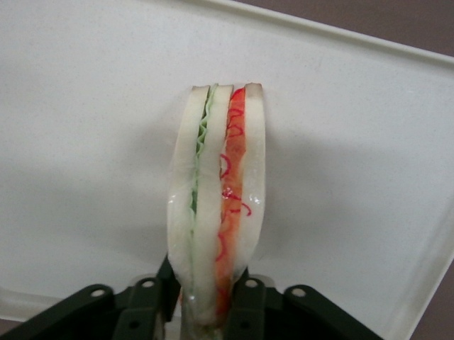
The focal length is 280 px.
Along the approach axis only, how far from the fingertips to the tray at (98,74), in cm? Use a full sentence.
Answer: Along the tool axis, the tray at (98,74) sits beyond the tool tip by 3.7 centimetres.
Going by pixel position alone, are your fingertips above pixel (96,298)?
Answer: Yes.
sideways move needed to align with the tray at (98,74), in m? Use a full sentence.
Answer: The side-to-side move that centers the gripper on the tray at (98,74) is 0.074 metres to the left.
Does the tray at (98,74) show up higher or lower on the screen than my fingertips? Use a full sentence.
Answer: In the shot, the tray at (98,74) appears higher than the fingertips.
